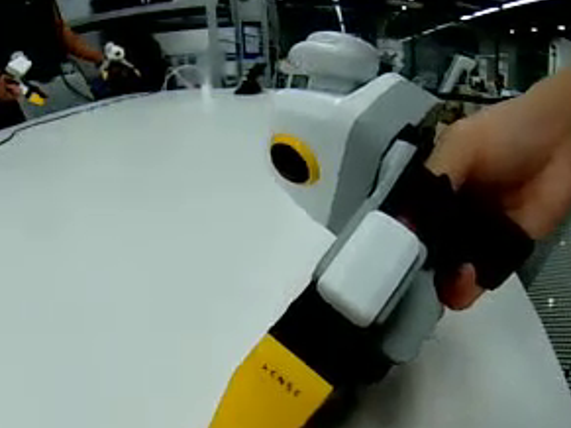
Prompt: Guess how far the spot at (x=371, y=185) is from the lens. Use centimeters.
Response: 17.7 centimetres

Prompt: I need to know: is the spot at (x=383, y=161) nearer the camera than the spot at (x=232, y=134) is? (Y/N)
Response: Y

Prompt: Tell me how far into the scene the spot at (x=195, y=130) sits, measured from the camera. Use centimeters.
Response: 76.0 centimetres

Prompt: Give the depth of the spot at (x=179, y=28) relative to the camera. Use centimeters.
Response: 331.2 centimetres

